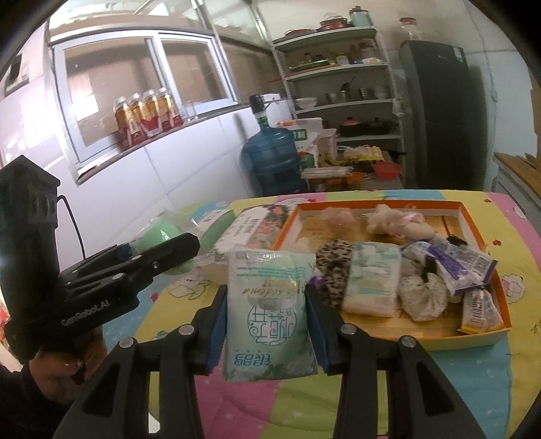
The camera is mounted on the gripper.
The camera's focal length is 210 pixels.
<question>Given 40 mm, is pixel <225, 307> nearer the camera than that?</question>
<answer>no</answer>
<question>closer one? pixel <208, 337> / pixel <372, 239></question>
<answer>pixel <208, 337></answer>
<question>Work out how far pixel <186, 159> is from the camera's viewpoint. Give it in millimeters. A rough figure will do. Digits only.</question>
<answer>710</answer>
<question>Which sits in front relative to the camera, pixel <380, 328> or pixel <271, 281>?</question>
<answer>pixel <271, 281></answer>
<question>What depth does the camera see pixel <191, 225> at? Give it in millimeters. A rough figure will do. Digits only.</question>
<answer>160</answer>
